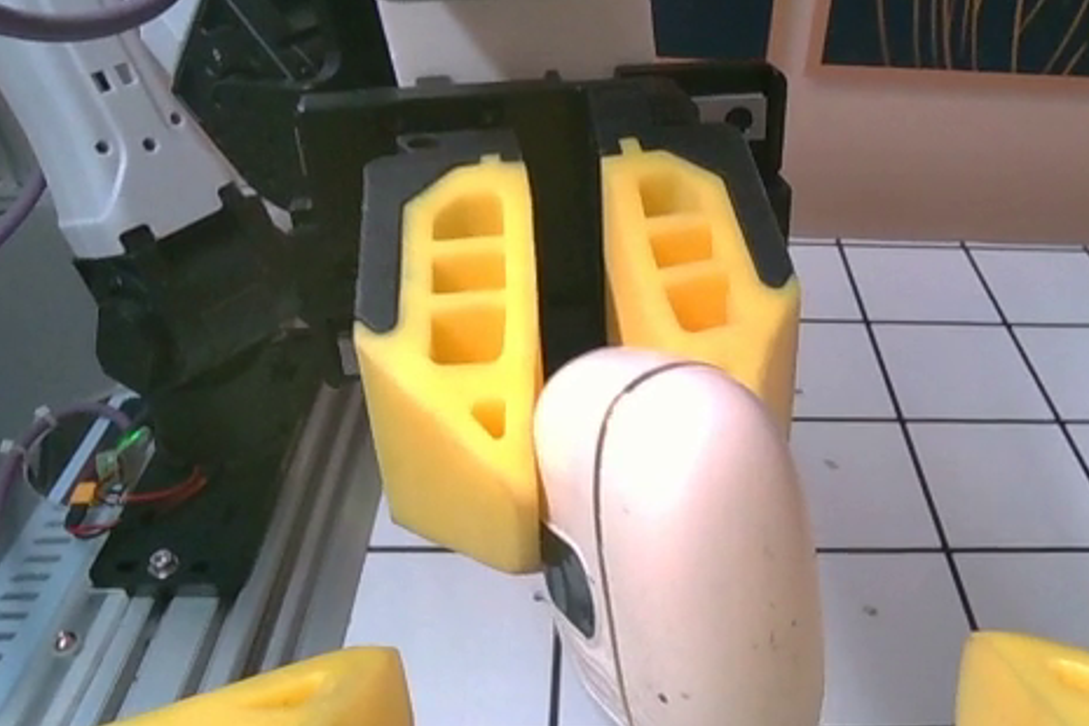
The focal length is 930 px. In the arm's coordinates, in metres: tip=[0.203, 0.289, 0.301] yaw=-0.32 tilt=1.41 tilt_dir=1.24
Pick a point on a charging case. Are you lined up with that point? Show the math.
Charging case: at (685, 572)
Spot straight below the gripper: (677, 707)
Error right in the image ≈ -0.001 m
Error up in the image ≈ 0.008 m
Image right, in the arm's axes = (cos(yaw), sin(yaw)) = (cos(-0.32), sin(-0.32)) = (0.949, -0.315)
Image up, in the arm's axes = (-sin(yaw), cos(yaw)) = (0.315, 0.949)
Move = error right * image right + error up * image up = -0.001 * (0.949, -0.315) + 0.008 * (0.315, 0.949) = (0.002, 0.008) m
Goal = tip + move = (0.203, 0.289) + (0.002, 0.008) = (0.205, 0.297) m
Distance to move = sqrt(0.002^2 + 0.008^2) = 0.008 m
Lined up (within 0.02 m)? 0.008 < 0.02, so yes
